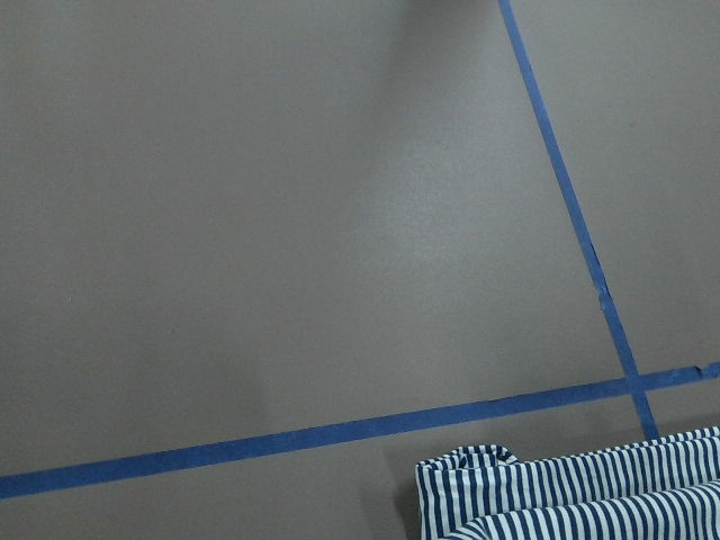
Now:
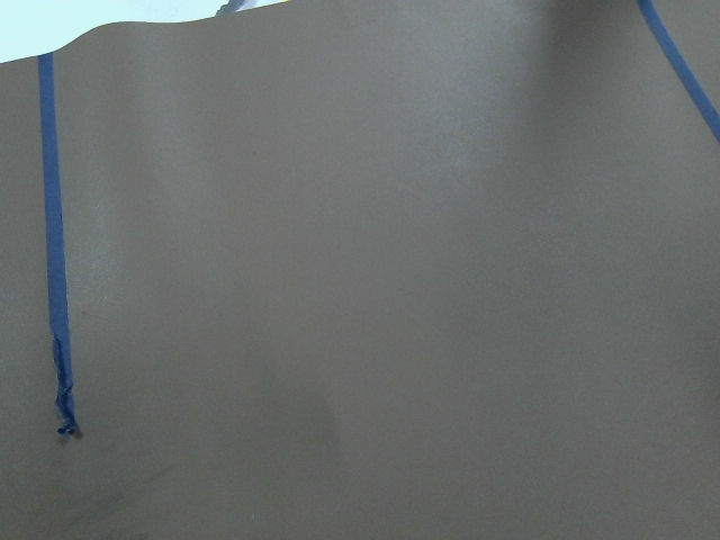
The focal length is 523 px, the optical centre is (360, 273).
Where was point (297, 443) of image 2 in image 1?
[123, 251]
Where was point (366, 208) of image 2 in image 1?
[227, 79]
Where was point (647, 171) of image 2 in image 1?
[468, 99]
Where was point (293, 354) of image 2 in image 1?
[134, 181]
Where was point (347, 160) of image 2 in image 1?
[219, 38]
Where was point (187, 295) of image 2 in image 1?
[45, 117]
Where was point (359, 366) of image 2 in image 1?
[193, 200]
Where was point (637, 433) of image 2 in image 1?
[412, 286]
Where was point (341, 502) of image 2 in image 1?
[152, 301]
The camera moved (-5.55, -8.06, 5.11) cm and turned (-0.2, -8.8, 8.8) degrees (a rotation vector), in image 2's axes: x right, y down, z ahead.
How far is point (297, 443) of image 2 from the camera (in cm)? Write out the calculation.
Same point in image 1: (123, 251)
Lens distortion: small
Corrected for the turn = (123, 251) rotated by (0.2, 8.8, -8.8) degrees = (213, 279)
Disparity in y = 279 - 443 = -164 px
Pixels from centre = 279 - 273 = 6 px
Depth = (focal length * move down - pixels from centre * move ahead) / disparity = (523 * (-8.06) - 6 * 5.11) / (-164) = (-4215.38 - 30.66) / (-164) = -4246.04 / (-164) = 25.9 cm
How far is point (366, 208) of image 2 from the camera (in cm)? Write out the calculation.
Same point in image 1: (227, 79)
Lens distortion: small
Corrected for the turn = (227, 79) rotated by (0.2, 8.8, -8.8) degrees = (282, 99)
Disparity in y = 99 - 208 = -109 px
Pixels from centre = 99 - 273 = -174 px
Depth = (focal length * move down - pixels from centre * move ahead) / disparity = (523 * (-8.06) - (-174) * 5.11) / (-109) = (-4215.38 - (-889.14)) / (-109) = -3326.24 / (-109) = 30.5 cm
